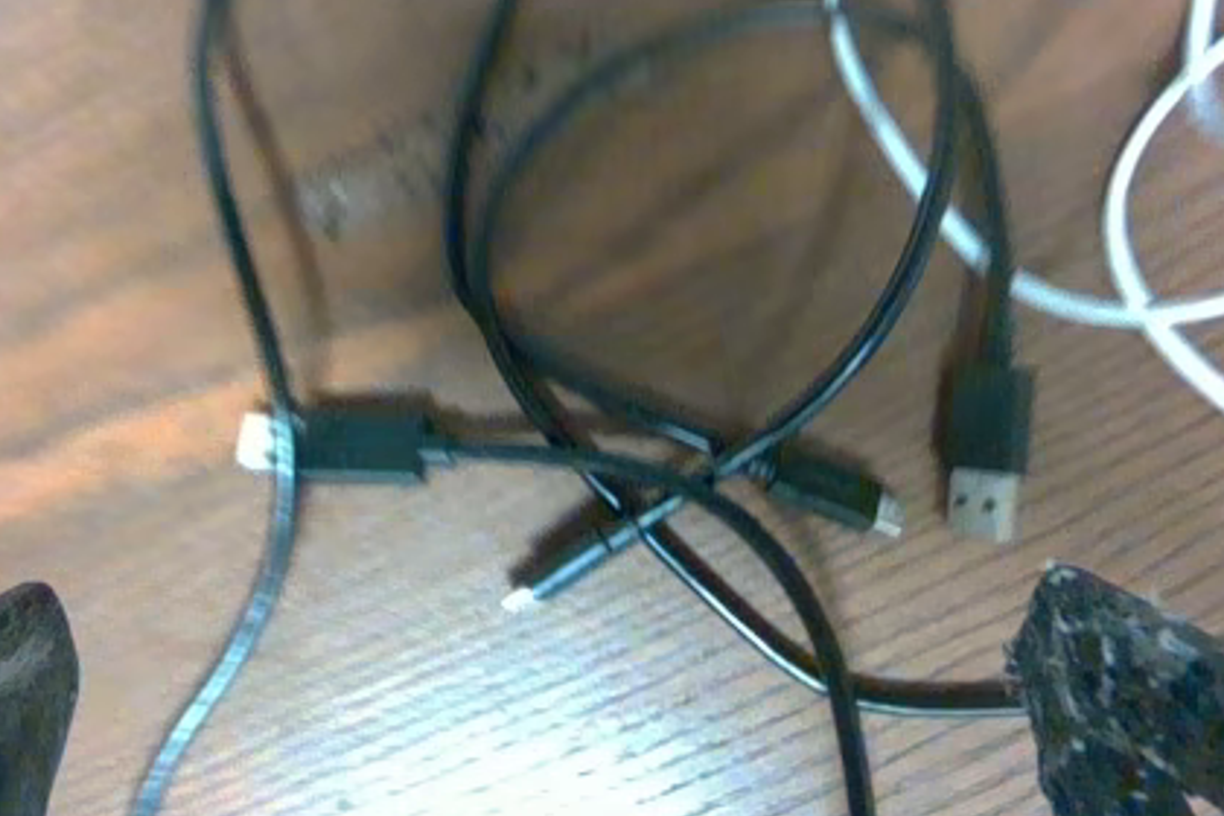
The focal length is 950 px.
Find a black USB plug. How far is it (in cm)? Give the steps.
Location: (989, 394)
Opposite edges: (976, 536), (993, 364)
Apparent size = sqrt((993 - 976)^2 + (536 - 364)^2) = 173 px
Real size ≈ 3.3 cm
Distance = focal length * real size / apparent size = 950 * 3.3 / 173 = 18.1 cm
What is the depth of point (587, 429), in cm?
19.7
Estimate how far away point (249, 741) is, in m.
0.199
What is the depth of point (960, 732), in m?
0.183
